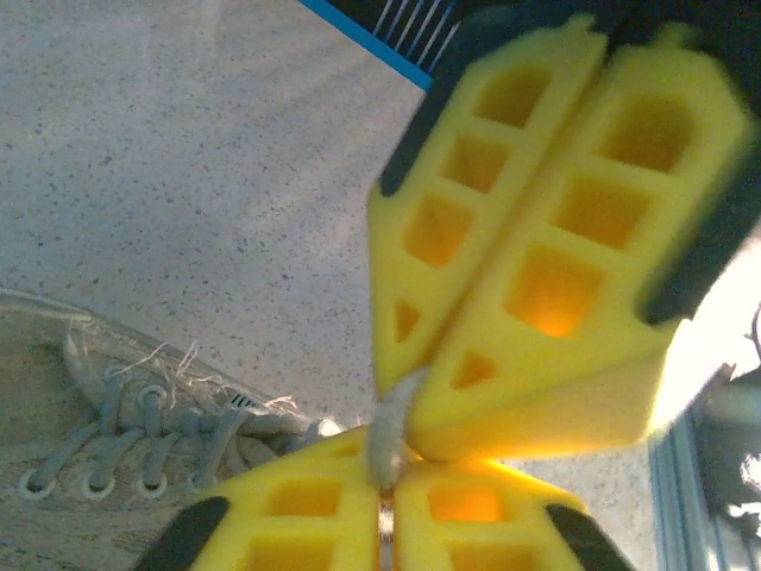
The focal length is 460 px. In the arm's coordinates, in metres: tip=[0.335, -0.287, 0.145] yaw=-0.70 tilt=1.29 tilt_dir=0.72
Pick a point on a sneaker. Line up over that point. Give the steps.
Sneaker: at (120, 425)
Going straight down, the gripper lands at: (386, 454)
Offset right in the image ≈ -0.056 m
Offset up in the image ≈ 0.030 m
Image right, in the arm's axes = (cos(yaw), sin(yaw)) = (cos(-0.70), sin(-0.70)) = (0.765, -0.644)
Image up, in the arm's axes = (-sin(yaw), cos(yaw)) = (0.644, 0.765)
Move = offset right × image right + offset up × image up = -0.056 × (0.765, -0.644) + 0.030 × (0.644, 0.765) = (-0.024, 0.059) m
Target = tip + move = (0.335, -0.287) + (-0.024, 0.059) = (0.311, -0.228) m
Length of the move = √((-0.024)² + 0.059²) = 0.064 m
Lined up before moving (within 0.02 m)? 0.064 ≥ 0.02, so no
